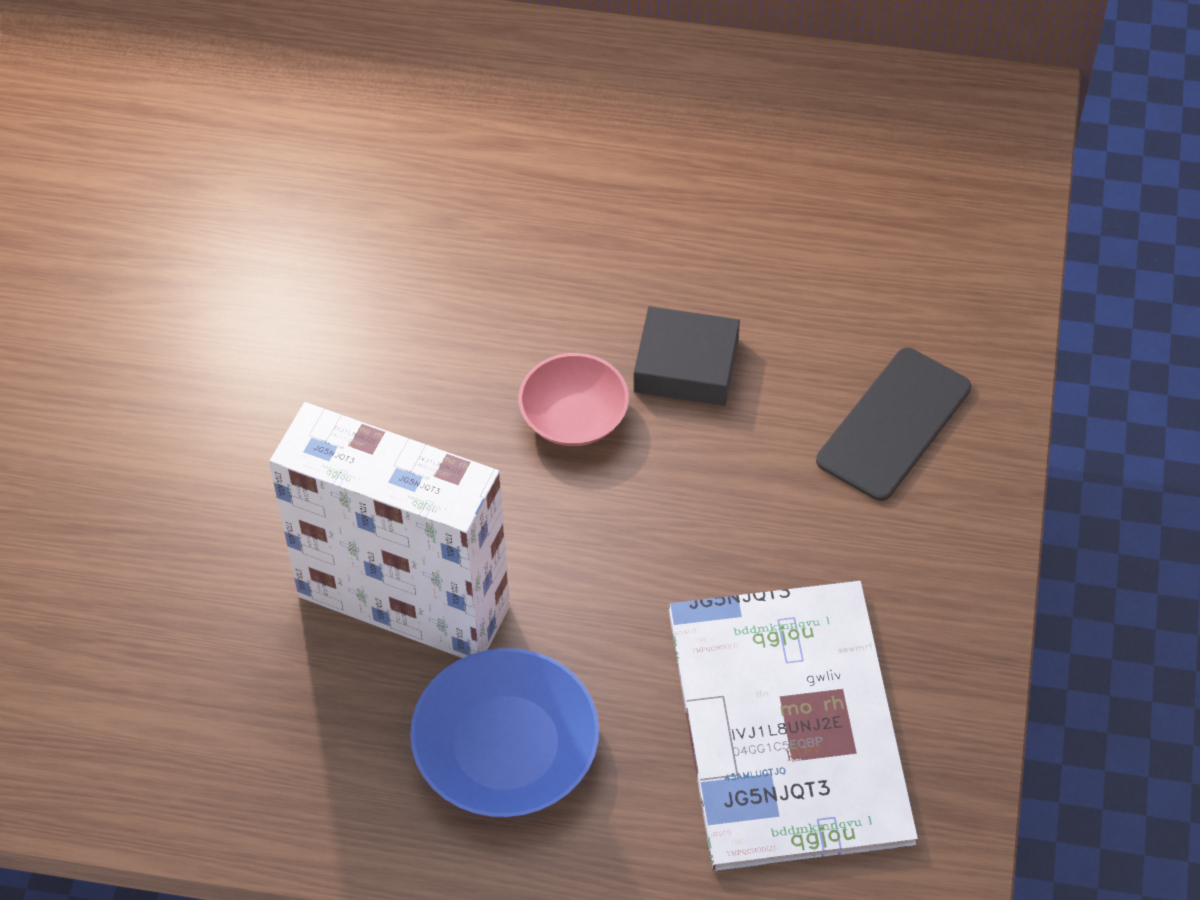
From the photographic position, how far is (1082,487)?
287.5 centimetres

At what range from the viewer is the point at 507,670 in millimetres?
1947

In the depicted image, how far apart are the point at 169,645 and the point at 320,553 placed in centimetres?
15.9

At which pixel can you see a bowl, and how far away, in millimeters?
(573, 399), 2105 millimeters

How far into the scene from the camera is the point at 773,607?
6.497 ft

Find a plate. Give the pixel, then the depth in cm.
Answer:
(504,732), 192.9 cm

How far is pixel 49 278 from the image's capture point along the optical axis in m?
2.188

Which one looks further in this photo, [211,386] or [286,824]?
[211,386]

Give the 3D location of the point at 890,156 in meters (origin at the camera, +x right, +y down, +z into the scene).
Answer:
(0.267, -0.270, 2.259)

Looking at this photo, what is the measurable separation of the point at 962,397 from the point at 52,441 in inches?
30.56

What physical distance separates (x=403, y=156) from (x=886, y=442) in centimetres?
53.3

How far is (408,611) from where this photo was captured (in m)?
1.942

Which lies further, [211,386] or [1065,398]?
[1065,398]

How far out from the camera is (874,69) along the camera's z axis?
7.606ft

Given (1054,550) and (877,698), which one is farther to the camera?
(1054,550)

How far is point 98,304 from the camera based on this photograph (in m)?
2.171

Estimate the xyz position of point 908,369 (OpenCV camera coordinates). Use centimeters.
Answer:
(26.5, -6.9, 211.5)

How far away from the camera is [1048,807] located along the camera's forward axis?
8.687 feet

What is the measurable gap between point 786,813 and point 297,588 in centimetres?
43.6
